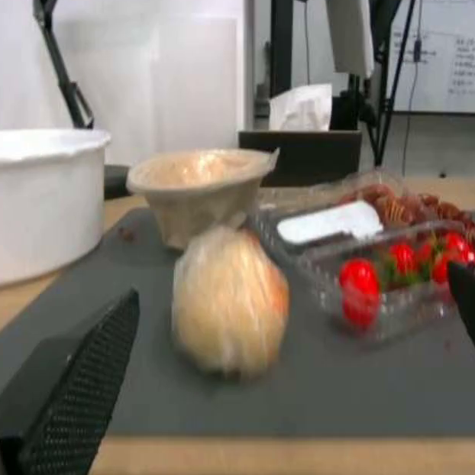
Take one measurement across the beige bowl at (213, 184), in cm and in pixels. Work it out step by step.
Physical size ≈ 15.3 cm
Endpoints: (151, 209), (275, 160)
Apparent size = √((275 − 151)² + (209 − 160)²) = 133 px
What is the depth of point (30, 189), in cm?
32.0
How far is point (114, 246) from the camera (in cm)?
42.8
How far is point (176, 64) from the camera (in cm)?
70.6
